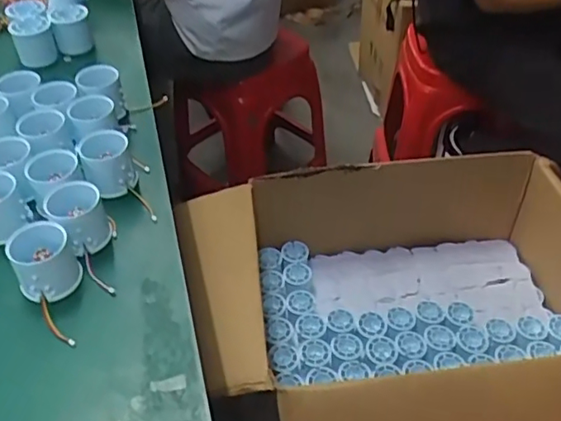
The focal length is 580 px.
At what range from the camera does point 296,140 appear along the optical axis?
196.5 centimetres

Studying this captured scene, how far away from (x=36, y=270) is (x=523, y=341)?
2.835 ft

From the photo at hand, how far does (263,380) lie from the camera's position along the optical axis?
0.788 m

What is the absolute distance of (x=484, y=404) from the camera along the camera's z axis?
0.772 meters

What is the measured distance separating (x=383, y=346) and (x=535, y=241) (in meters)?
0.486

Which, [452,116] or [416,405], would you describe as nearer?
[416,405]

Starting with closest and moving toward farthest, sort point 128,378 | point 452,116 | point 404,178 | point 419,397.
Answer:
point 128,378
point 419,397
point 404,178
point 452,116

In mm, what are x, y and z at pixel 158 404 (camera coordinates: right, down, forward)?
(-95, 151, 450)

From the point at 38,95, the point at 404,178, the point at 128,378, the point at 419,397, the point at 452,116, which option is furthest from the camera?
the point at 452,116

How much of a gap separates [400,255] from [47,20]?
83.2cm

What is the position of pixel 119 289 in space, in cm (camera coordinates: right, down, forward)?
(-15.0, 7.4, 53.6)

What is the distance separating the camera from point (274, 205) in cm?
115.5

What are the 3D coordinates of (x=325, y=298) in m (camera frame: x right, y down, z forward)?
(0.093, 0.179, 1.179)

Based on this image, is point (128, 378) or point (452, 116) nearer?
point (128, 378)

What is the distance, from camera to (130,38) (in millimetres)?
988

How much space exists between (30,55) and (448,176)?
78.0 centimetres

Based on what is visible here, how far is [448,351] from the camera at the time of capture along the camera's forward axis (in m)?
1.032

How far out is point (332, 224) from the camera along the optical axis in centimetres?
122.9

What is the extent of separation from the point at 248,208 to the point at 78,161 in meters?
0.456

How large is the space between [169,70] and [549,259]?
3.359ft

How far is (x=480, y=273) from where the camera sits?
1.223 metres

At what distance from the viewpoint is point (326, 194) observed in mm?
1157
